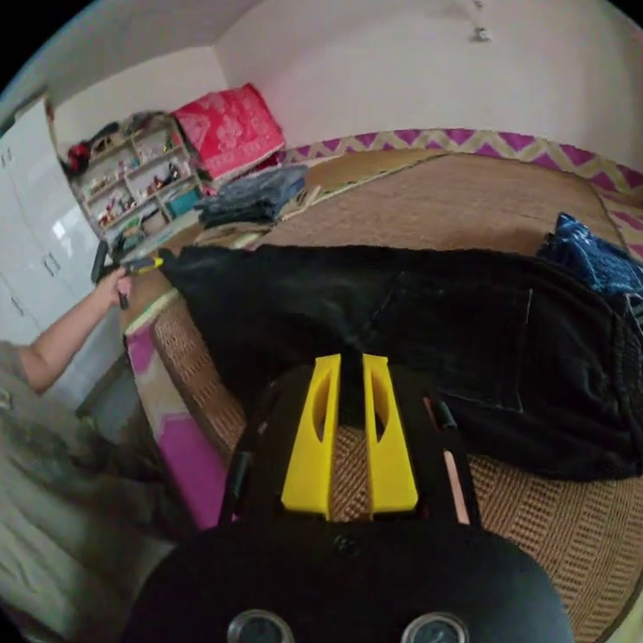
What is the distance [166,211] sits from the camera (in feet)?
7.337

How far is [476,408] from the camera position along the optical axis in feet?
0.577

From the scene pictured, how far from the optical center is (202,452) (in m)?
0.263

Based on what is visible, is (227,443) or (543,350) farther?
(227,443)

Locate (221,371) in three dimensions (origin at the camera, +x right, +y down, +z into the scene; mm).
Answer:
(-144, 68, 336)

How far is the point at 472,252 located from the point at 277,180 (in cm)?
63.8

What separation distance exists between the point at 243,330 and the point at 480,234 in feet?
1.620

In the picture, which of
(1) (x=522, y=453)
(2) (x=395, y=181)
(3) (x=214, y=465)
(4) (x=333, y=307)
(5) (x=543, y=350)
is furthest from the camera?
(2) (x=395, y=181)

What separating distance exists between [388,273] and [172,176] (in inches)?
113.12

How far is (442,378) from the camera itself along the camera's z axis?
0.210 metres

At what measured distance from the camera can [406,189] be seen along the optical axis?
759 mm

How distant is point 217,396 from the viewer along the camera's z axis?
12.34 inches

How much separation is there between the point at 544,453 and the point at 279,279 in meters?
0.459

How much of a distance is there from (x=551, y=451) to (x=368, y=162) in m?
1.607

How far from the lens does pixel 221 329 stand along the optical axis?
15.76 inches

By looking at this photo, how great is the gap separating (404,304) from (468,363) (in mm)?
120

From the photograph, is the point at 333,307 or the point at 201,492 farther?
the point at 333,307

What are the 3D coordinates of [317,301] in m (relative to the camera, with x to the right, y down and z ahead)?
(-0.007, -0.030, 0.370)

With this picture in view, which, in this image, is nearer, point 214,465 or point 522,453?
point 522,453

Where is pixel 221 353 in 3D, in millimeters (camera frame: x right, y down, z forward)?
(-152, 45, 358)

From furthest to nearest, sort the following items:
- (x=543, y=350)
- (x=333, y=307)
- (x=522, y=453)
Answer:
(x=333, y=307) > (x=543, y=350) > (x=522, y=453)

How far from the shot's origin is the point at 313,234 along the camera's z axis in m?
0.609

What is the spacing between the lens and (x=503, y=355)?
0.671 feet
